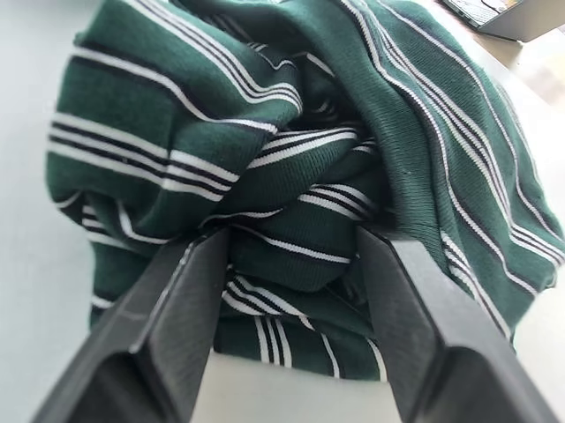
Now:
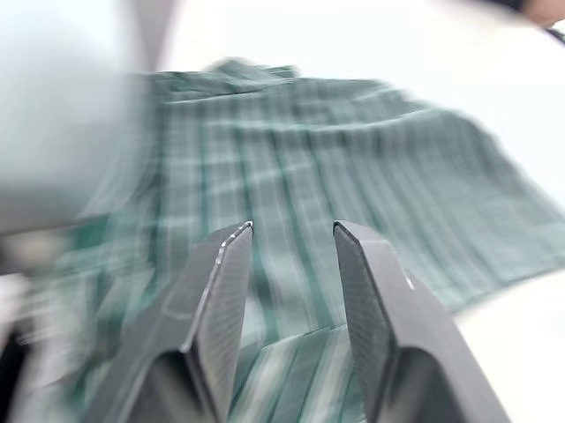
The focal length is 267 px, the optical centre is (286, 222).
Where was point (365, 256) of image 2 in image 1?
on the gripper
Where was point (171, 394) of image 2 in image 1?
on the gripper
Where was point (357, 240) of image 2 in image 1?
on the gripper
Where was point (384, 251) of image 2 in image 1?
on the gripper
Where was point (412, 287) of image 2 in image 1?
on the gripper
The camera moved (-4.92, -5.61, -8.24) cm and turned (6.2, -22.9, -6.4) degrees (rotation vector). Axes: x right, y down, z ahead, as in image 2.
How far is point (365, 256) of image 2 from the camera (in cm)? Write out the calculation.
Same point in image 1: it moves with the camera, so can't triangulate
Depth by eye ≈ 6.8 cm
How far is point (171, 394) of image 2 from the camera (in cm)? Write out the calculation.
Same point in image 1: it moves with the camera, so can't triangulate
Depth by eye ≈ 5.4 cm
